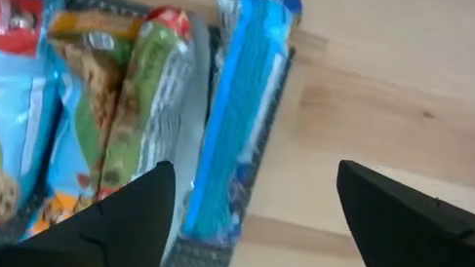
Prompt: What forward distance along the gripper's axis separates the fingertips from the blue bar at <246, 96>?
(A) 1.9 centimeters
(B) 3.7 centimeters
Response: B

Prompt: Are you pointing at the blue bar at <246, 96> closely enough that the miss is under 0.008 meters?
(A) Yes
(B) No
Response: B

